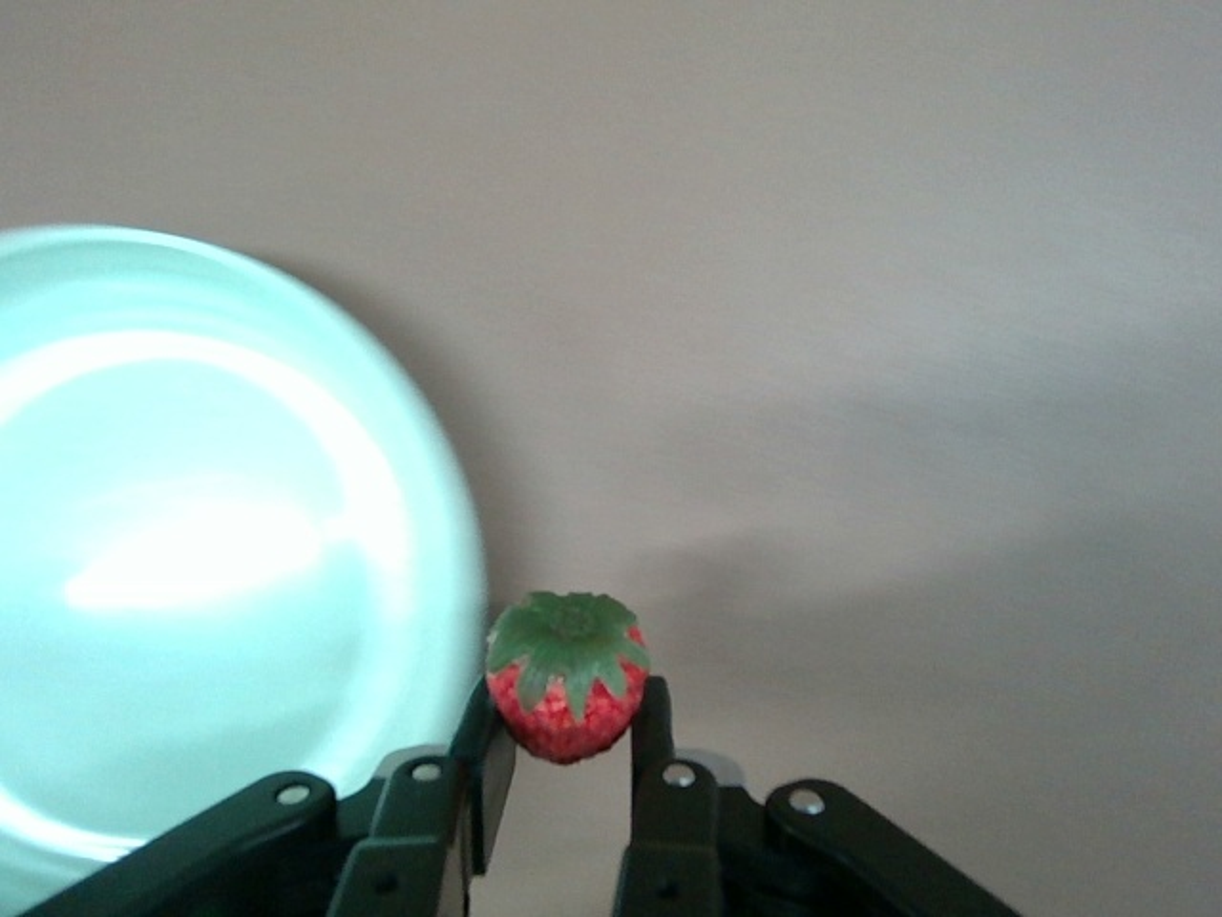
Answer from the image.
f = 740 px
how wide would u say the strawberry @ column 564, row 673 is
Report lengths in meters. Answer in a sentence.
That'd be about 0.031 meters.
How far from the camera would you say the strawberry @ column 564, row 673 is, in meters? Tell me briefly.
Somewhere near 0.136 meters.
